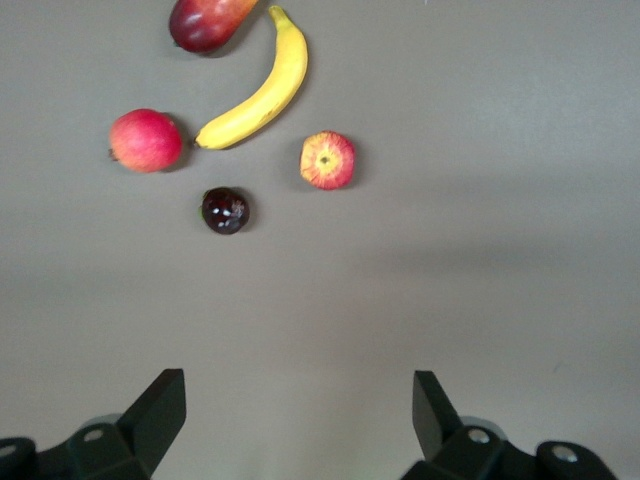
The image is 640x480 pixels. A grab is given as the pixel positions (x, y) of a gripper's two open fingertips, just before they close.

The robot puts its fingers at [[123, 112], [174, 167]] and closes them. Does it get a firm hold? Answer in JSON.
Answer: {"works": true}

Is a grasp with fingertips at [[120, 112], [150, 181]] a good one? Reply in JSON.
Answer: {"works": true}

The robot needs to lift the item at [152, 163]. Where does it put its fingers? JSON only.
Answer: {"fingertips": [[146, 102], [149, 177]]}

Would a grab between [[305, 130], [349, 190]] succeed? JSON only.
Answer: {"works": true}

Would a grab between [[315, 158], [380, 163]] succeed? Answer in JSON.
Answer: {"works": false, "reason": "finger_hits_object"}

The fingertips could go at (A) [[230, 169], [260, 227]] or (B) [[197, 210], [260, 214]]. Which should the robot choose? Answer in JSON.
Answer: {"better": "B", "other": "slips"}

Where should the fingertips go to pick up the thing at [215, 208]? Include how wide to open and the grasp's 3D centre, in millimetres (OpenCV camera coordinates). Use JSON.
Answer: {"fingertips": [[212, 179], [243, 236]], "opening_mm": 83, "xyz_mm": [-124, -47, 503]}

